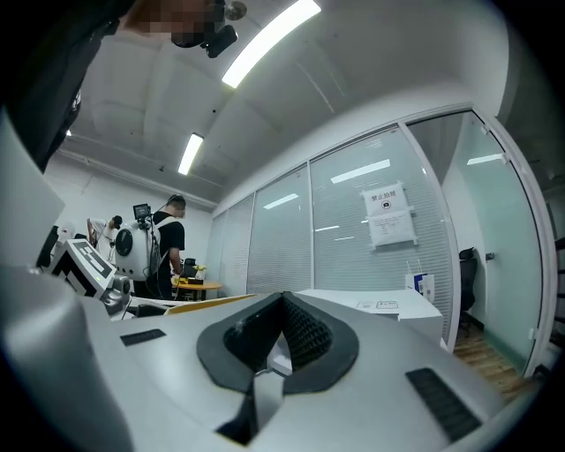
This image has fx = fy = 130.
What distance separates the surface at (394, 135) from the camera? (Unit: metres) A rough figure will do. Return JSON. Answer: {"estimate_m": 0.88}
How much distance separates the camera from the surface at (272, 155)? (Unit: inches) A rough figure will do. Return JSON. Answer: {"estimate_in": 85}
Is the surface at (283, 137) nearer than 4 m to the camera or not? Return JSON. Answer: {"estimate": true}
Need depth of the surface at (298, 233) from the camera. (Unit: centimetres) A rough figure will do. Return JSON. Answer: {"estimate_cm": 136}
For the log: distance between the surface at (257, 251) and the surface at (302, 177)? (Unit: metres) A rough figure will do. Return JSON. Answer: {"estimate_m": 1.09}
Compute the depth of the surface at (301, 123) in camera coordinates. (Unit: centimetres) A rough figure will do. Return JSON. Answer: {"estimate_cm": 186}
